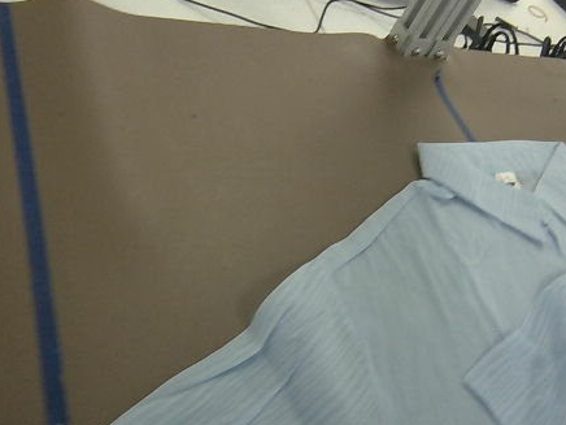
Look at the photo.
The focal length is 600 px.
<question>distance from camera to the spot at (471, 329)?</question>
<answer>That's 42.3 centimetres.</answer>
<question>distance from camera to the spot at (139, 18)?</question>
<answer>That's 51.0 centimetres.</answer>
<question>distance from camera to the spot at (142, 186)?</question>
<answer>That's 40.1 centimetres.</answer>
